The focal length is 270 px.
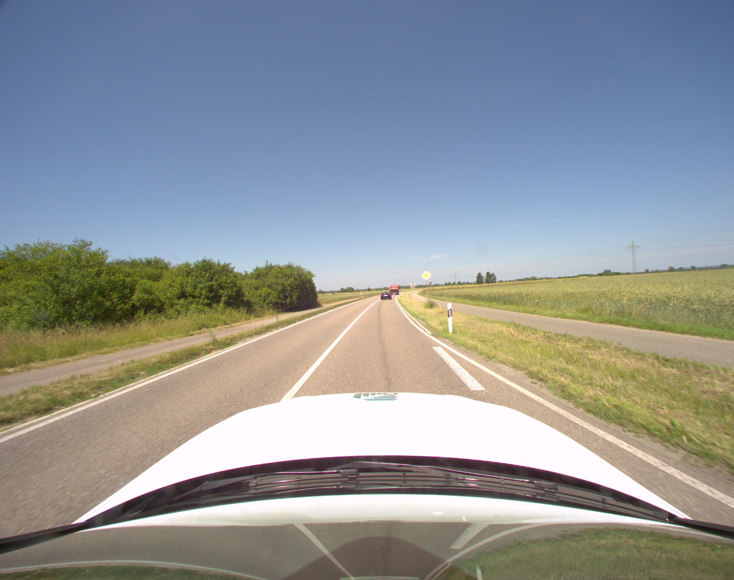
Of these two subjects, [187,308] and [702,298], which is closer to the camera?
[702,298]

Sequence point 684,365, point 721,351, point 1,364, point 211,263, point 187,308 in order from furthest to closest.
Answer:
1. point 211,263
2. point 187,308
3. point 1,364
4. point 721,351
5. point 684,365

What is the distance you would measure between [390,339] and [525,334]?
4444mm

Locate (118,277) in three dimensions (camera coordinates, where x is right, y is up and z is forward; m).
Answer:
(-16.90, 0.70, 18.30)

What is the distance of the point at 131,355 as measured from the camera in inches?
407

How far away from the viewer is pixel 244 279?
109ft

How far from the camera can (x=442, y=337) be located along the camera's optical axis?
906 cm

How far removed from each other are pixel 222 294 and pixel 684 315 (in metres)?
26.6

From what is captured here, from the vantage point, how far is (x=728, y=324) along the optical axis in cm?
771

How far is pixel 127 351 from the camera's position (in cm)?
1125

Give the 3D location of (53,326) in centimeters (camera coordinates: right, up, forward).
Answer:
(-1681, -199, 1448)

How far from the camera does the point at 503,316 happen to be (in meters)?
14.1

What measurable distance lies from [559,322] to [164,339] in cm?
1831

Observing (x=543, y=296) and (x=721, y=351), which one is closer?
(x=721, y=351)

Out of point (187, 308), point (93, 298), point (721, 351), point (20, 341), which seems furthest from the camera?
point (187, 308)

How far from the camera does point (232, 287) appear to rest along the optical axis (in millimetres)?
23857

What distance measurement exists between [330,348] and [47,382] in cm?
695

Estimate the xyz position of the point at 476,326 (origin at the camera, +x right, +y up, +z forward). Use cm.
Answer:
(428, -153, 1129)

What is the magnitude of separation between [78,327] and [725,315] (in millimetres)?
27638

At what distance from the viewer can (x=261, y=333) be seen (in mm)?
10817

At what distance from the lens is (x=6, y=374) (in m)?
8.09

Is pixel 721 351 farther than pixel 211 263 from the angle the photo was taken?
No

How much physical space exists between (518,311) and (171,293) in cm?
2458
